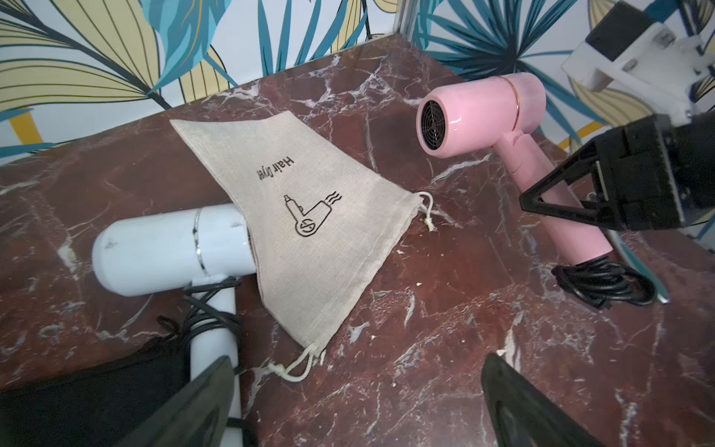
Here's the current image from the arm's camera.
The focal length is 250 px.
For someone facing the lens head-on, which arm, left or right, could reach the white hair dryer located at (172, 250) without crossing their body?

Right.

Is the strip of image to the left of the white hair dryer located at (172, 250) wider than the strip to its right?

No.

